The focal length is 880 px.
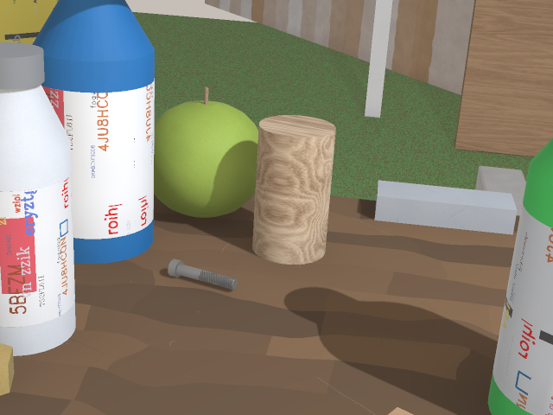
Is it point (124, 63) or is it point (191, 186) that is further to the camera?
point (191, 186)

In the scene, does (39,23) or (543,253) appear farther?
(39,23)

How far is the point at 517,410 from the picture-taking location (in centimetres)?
35.7

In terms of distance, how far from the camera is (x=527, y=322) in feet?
1.132

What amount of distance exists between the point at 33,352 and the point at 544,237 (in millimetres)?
228

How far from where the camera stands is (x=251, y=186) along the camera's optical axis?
1.767 ft

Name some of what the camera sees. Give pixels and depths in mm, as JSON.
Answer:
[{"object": "bolt", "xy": [200, 274], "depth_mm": 469}, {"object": "block", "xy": [445, 207], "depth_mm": 561}, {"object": "cylinder", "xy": [293, 188], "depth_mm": 484}]

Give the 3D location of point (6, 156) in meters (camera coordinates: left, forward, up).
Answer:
(0.111, 0.362, 0.021)

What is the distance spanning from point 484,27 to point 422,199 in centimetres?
236.5

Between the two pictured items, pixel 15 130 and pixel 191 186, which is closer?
pixel 15 130

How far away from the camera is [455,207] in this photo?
560 mm

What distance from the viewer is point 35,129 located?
14.48 inches

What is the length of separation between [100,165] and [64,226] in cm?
8.2

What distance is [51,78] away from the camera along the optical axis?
452 mm

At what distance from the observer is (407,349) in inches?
16.60

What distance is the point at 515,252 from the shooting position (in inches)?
13.96

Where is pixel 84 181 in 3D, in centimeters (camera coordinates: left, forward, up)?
(10.3, 46.9, 1.4)

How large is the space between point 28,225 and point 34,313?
43 mm
